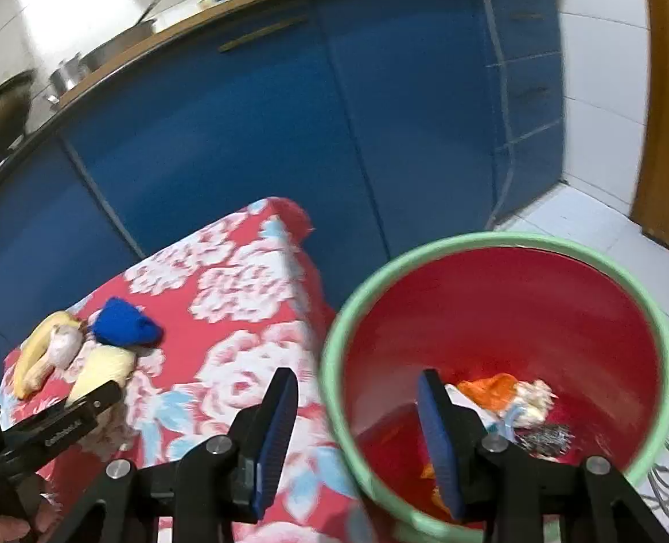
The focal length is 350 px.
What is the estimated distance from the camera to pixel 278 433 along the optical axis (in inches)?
3.51

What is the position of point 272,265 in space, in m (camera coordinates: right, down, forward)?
(-0.056, -0.005, 0.316)

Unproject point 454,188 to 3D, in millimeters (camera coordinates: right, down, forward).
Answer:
(302, -214, 841)

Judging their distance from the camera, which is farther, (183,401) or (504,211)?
(504,211)

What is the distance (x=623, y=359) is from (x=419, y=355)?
20.3 centimetres

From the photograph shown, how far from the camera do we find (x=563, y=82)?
0.816 m

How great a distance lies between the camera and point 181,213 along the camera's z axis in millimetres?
582

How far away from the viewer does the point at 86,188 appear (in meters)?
0.474

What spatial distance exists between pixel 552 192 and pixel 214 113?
1113 millimetres

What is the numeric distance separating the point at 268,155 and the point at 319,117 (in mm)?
115

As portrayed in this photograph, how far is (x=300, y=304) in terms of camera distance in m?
0.288

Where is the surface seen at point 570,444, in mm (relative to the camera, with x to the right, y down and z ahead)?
(265, 195, 298)

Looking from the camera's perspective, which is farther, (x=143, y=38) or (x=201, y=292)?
(x=143, y=38)

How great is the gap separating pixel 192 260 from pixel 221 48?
0.351 meters

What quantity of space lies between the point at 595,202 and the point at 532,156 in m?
0.320

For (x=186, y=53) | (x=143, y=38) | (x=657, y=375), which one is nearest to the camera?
(x=657, y=375)

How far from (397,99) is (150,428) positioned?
68.2 cm

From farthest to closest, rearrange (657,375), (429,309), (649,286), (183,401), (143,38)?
(649,286)
(143,38)
(429,309)
(183,401)
(657,375)

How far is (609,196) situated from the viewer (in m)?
0.912

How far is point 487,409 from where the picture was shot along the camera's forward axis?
1.224 ft

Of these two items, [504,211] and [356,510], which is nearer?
[356,510]

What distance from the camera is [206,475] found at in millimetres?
64

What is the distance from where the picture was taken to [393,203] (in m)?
0.783
